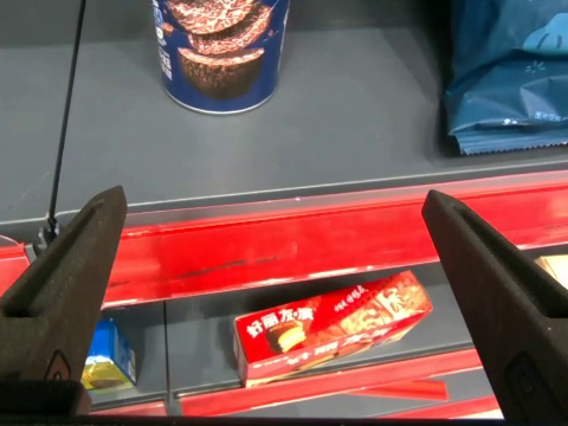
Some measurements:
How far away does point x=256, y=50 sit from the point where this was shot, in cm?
19.0
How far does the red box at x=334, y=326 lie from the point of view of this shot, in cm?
46.3
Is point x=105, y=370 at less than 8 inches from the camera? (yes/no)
No
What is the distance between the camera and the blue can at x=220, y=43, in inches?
7.2
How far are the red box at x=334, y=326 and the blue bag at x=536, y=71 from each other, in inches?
13.5
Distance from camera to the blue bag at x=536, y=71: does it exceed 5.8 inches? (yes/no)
Yes
